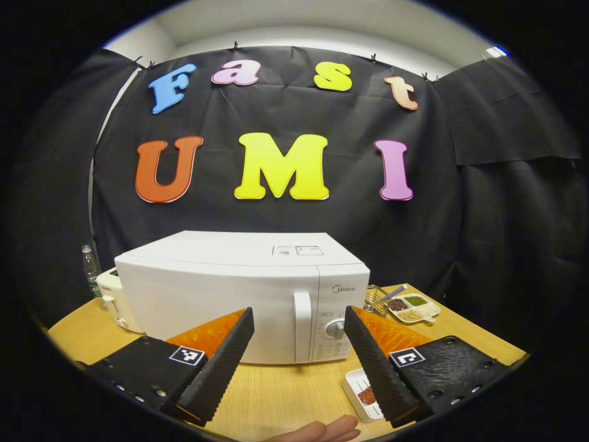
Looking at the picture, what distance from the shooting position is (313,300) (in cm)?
23.0

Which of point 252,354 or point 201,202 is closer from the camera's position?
point 252,354

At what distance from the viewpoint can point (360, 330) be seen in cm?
10.6

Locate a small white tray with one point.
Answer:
(353, 391)

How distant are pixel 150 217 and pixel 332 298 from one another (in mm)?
714

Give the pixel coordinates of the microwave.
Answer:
(242,295)

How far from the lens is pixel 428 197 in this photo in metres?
0.71

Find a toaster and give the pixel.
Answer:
(112, 298)

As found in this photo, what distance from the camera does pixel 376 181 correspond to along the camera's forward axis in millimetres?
679

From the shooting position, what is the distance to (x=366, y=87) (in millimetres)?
702

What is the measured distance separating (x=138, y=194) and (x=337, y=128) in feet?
2.77

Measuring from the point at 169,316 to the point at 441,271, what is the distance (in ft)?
3.37

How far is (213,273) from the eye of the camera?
0.737 ft

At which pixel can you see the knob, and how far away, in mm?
(336,329), 242 mm

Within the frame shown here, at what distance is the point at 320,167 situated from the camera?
0.68 m

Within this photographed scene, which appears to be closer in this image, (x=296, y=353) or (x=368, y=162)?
(x=296, y=353)

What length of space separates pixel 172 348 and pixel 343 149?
0.77 meters

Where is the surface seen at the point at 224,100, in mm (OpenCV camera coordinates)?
(-300, -571, 638)

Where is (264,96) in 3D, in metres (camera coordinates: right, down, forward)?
(-0.133, -0.586, 0.658)

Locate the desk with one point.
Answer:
(276, 393)

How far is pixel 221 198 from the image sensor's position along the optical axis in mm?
645

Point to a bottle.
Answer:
(90,269)

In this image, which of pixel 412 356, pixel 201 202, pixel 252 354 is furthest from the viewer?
pixel 201 202
